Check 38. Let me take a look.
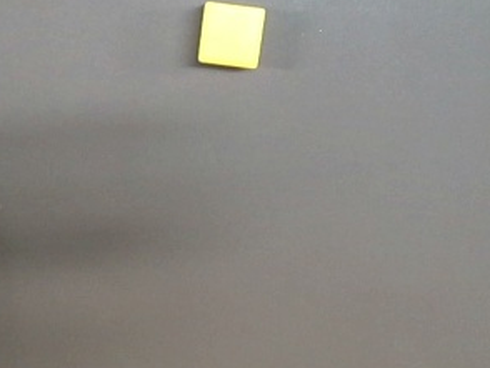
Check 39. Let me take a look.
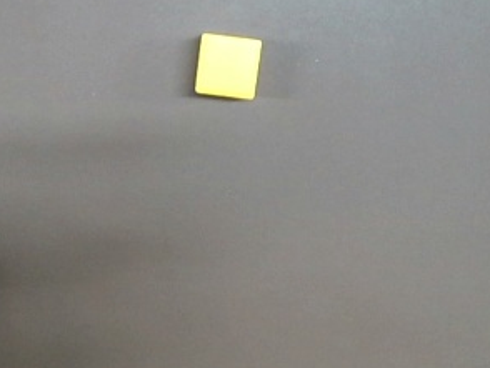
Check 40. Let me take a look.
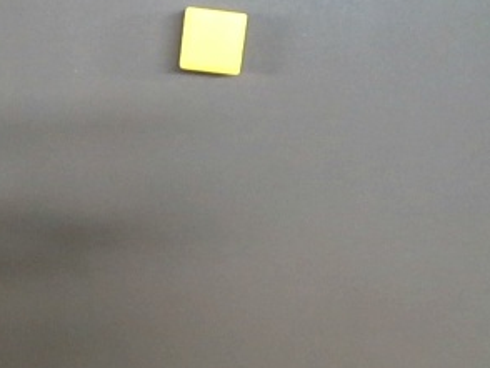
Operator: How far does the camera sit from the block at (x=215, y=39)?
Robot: 52.8cm
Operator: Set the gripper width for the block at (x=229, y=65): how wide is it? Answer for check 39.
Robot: 5.2cm
